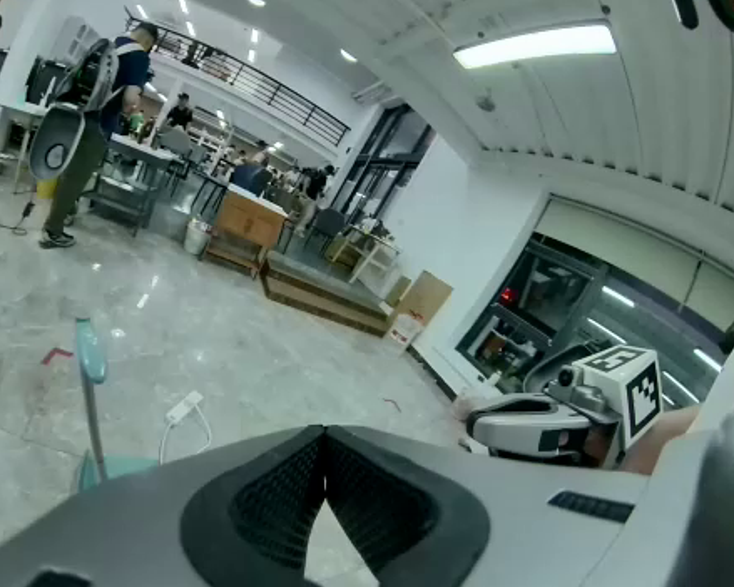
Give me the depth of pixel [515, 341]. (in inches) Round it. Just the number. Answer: 110
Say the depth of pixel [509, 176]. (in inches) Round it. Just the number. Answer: 117
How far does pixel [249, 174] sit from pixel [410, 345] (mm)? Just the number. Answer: 2878
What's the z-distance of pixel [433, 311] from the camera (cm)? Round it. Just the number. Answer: 321
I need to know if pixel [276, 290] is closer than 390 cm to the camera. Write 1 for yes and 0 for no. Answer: 1
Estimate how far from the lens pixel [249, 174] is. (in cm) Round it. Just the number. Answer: 256
